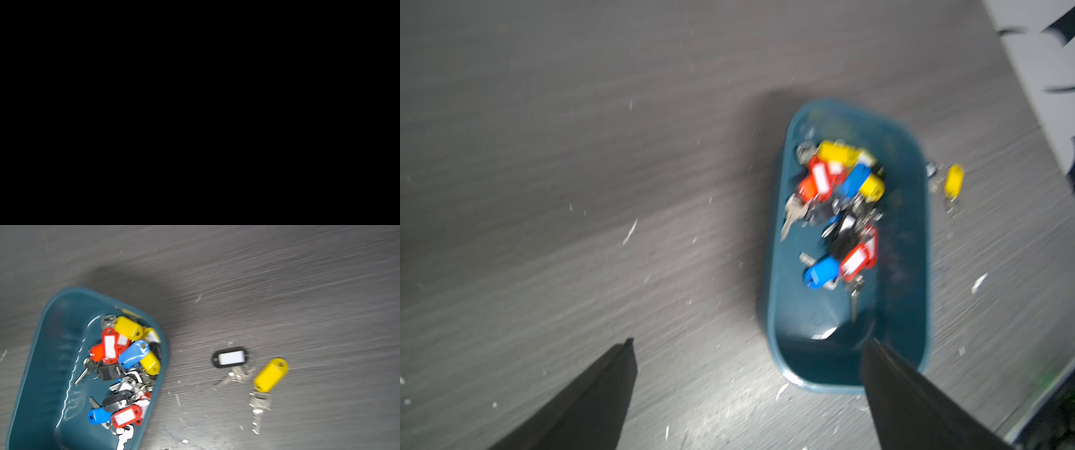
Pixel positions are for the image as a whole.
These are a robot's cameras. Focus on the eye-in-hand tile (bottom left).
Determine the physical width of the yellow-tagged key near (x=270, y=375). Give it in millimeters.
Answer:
24 millimeters
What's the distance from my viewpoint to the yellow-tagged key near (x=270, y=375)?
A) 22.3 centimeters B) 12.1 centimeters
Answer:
A) 22.3 centimeters
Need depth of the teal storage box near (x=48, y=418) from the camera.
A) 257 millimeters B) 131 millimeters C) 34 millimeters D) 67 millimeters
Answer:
A) 257 millimeters
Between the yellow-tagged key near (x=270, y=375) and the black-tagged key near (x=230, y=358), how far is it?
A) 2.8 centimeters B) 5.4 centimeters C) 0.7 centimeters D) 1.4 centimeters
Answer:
B) 5.4 centimeters
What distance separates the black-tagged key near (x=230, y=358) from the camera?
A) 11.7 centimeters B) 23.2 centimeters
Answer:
B) 23.2 centimeters
